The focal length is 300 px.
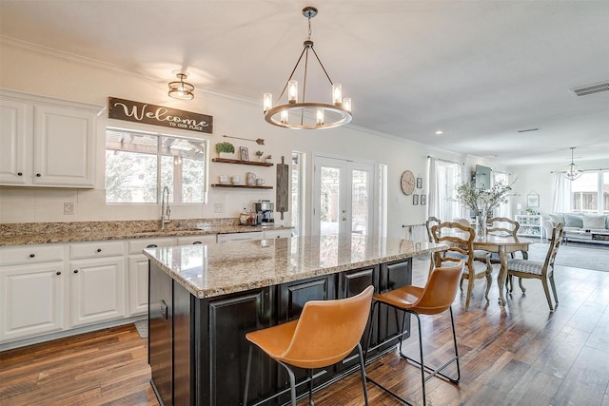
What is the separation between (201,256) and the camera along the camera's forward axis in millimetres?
1865

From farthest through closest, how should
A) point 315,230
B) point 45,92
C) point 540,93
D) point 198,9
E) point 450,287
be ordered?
1. point 315,230
2. point 540,93
3. point 45,92
4. point 198,9
5. point 450,287

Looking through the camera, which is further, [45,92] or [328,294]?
[45,92]

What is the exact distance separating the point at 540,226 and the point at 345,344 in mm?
11556

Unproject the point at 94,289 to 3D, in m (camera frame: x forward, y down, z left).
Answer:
(2.74, 0.79, 1.92)

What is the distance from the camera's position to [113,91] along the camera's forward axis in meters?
3.22

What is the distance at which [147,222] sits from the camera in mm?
3441

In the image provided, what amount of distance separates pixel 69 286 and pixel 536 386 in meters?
3.71

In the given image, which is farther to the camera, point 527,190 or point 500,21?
point 527,190

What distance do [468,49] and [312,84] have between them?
1.64 meters

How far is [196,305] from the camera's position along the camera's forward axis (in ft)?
4.53

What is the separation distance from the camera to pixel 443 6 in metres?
2.13

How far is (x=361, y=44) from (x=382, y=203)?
4107 millimetres

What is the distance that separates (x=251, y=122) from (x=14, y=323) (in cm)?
324

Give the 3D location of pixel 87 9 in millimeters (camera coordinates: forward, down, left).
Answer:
(2240, -1455, 1629)

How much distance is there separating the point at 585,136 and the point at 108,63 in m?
8.26

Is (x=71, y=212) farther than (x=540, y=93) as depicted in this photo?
No

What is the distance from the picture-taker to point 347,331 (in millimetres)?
1302

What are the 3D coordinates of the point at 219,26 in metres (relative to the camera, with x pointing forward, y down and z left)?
(2.42, -1.43, 0.69)

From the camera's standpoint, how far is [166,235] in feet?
9.95

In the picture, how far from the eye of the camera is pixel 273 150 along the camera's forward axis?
177 inches

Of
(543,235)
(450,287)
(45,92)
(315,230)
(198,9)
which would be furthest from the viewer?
(543,235)

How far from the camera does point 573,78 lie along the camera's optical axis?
3.30 m
